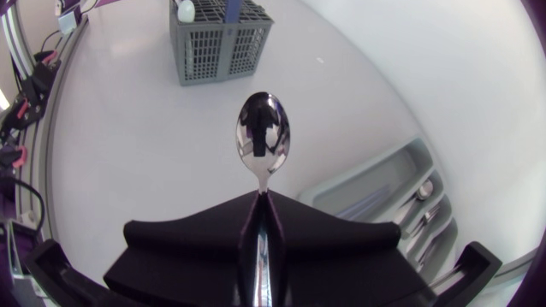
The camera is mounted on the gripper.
Which one is farther, camera-wise: pixel [179, 167] or pixel [253, 56]? Format: JSON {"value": "pixel [253, 56]"}
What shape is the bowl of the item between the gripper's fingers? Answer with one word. Oval
depth of the polished steel spoon at [263, 137]
Use cm. Format: JSON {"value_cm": 9.1}
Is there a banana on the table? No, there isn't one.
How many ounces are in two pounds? 32 ounces
What is the distance between the camera and pixel [396, 42] (cm)? Format: JSON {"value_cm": 46.8}
Depth check: which is nearer the camera, pixel [244, 26] or pixel [430, 103]? Format: JSON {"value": "pixel [244, 26]"}
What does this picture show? A black gripper holds a shiny metal spoon above a white table, with a grey basket and a grey cutlery tray nearby.
